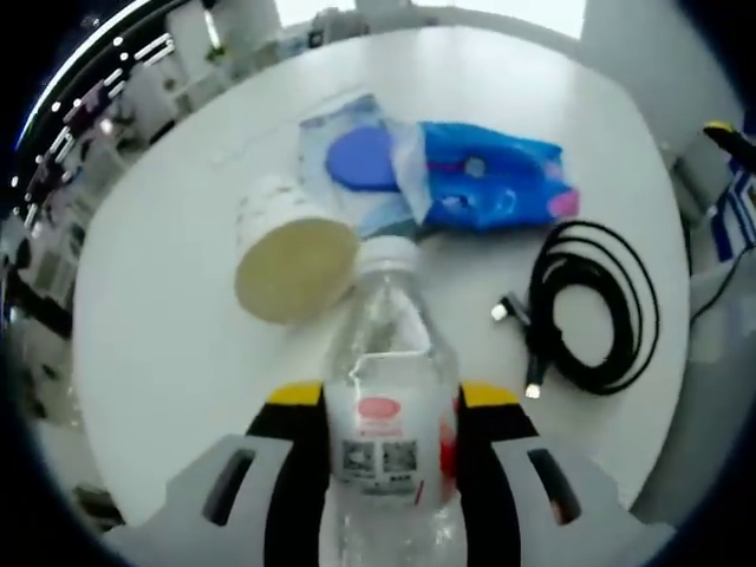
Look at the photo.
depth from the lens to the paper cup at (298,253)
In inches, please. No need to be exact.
I'd estimate 5 in.
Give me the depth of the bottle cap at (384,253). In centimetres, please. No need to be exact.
It's 12 cm away.
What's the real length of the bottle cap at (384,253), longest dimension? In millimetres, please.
I'd guess 30 mm.
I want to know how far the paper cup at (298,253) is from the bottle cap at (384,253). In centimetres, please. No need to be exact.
Somewhere around 4 cm.
